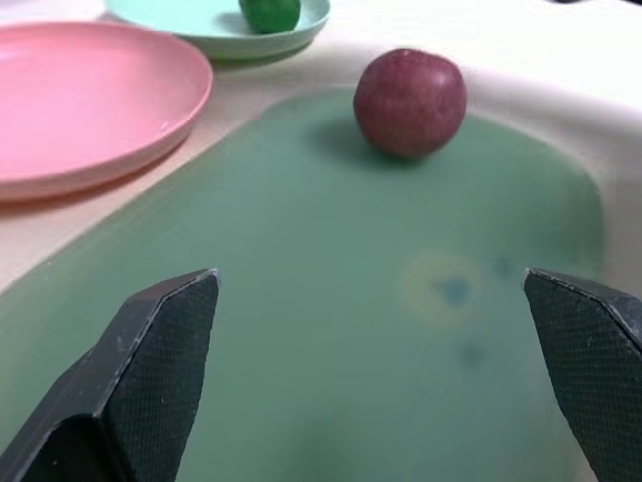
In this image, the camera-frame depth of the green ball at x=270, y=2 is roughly 37 centimetres.
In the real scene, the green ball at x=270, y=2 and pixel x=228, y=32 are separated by 5 centimetres, point to point.
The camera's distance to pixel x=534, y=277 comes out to 9 centimetres.
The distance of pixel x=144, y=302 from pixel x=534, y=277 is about 8 centimetres.
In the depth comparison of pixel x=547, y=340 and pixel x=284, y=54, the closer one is pixel x=547, y=340.
